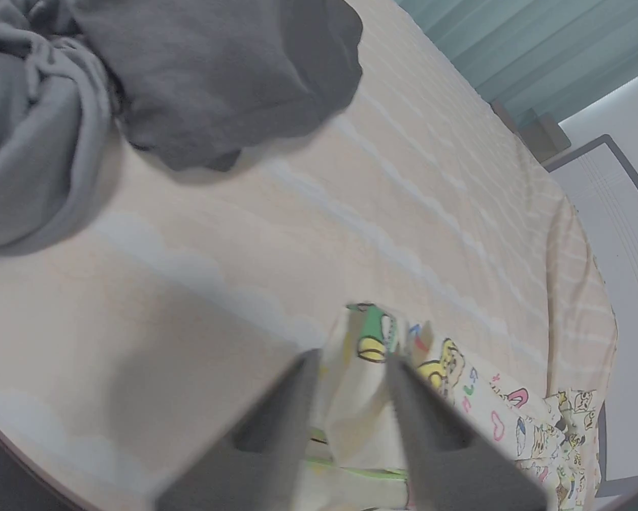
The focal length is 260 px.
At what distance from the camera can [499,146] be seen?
0.627m

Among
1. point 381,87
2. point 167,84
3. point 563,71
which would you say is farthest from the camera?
point 563,71

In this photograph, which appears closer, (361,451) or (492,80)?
(361,451)

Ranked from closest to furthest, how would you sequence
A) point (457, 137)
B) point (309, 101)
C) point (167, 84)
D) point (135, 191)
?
point (167, 84), point (135, 191), point (309, 101), point (457, 137)

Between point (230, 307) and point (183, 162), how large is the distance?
0.061 meters

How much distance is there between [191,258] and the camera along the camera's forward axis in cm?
10.5

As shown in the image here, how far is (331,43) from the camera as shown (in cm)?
14.2

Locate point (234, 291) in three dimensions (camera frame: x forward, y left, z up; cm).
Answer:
(11.2, 3.6, -1.5)

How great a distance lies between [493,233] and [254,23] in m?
0.350

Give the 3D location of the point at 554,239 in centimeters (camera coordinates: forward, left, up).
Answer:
(51.2, -59.0, 2.2)

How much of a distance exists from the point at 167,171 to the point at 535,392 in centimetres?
42.1

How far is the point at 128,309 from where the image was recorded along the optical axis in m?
0.087

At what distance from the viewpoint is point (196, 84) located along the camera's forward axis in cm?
8.1

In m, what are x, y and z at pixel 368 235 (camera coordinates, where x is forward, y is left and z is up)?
(0.167, -0.031, 0.013)

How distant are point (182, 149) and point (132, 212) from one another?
0.034m

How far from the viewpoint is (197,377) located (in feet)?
0.305

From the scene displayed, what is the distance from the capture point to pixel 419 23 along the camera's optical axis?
2.959ft

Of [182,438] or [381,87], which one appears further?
[381,87]

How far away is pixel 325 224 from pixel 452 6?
1.403 m

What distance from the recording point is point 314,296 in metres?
0.132

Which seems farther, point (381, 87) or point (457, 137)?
point (457, 137)

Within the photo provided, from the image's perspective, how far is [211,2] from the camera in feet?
0.238

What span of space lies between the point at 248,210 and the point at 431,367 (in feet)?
0.357
